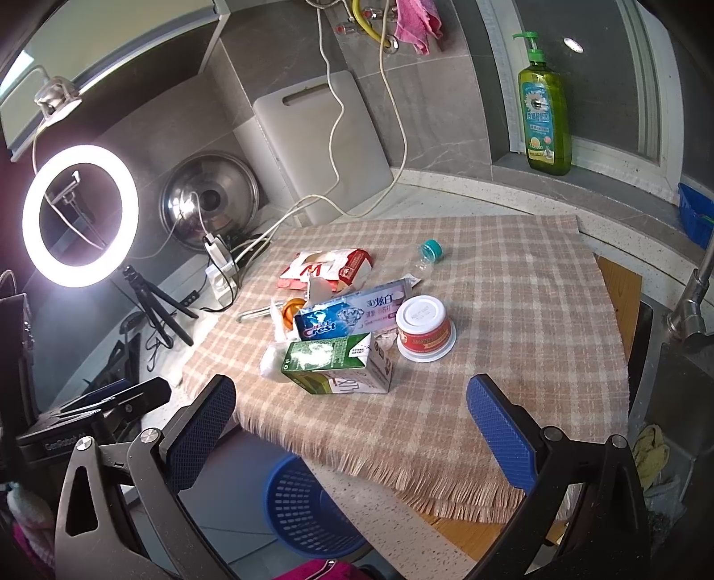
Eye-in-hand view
[request] Determine whether pixel column 518, row 436 or the green-and-white paper carton near column 337, row 366 is closer to the camera.
[reply] Pixel column 518, row 436
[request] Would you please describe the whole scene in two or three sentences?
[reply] A cluttered counter is covered with a fringed, checked cloth, and a toothpaste box, a green and white carton, a round tub and some wrappers are gathered on it. A lit ring light and a small tripod stand to the left, while a pump bottle sits on the window ledge to the right. The two dark jaws of a gripper reach in from the bottom of the view.
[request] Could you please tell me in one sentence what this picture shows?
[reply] It shows a gripper's view of a counter covered with a checked cloth, with a small pile of boxes, packaging and other items on it.
[request] Tell me how far into the scene pixel column 554, row 336 sits, measured from the camera. Use metres.
[reply] 0.251 m
[request] Which one's further back, pixel column 405, row 390 or pixel column 383, row 275?
[reply] Pixel column 383, row 275
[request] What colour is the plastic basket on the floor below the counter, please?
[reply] It is blue.
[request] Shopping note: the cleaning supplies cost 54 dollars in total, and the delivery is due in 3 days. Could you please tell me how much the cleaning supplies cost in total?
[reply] The cleaning supplies cost 54 dollars in total.
